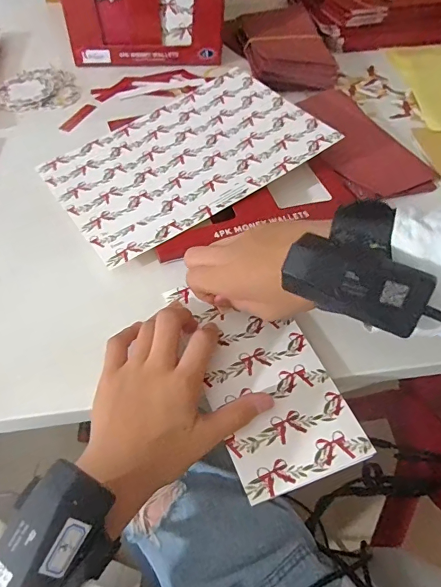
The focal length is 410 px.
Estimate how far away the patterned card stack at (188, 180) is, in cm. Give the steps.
Opposite edges: (81, 235), (309, 114)
True span ≈ 26.0 cm
Apparent span = sqrt((309 - 81)^2 + (235 - 114)^2) = 258 px
Depth = focal length * true span / apparent span = 410 * 26.0 / 258 = 41.3 cm
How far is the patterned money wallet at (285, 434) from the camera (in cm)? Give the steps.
Opposite edges: (181, 287), (271, 500)
True span ≈ 16.7 cm
Apparent span = sqrt((271 - 181)^2 + (500 - 287)^2) = 231 px
Depth = focal length * true span / apparent span = 410 * 16.7 / 231 = 29.6 cm
